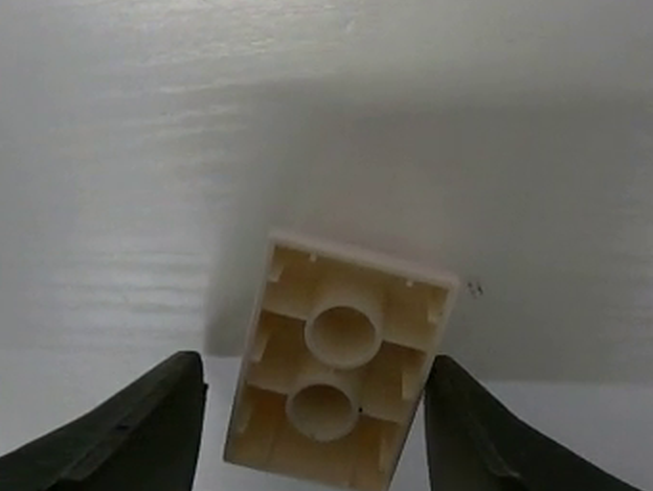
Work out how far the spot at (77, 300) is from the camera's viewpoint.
155 millimeters.
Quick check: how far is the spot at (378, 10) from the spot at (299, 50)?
15 millimeters.
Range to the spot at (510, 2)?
123 millimeters.
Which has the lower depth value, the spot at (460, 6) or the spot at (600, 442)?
The spot at (460, 6).
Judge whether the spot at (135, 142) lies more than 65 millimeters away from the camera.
Yes.
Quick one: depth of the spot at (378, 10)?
126 millimeters.
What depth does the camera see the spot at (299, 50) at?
130 millimeters.
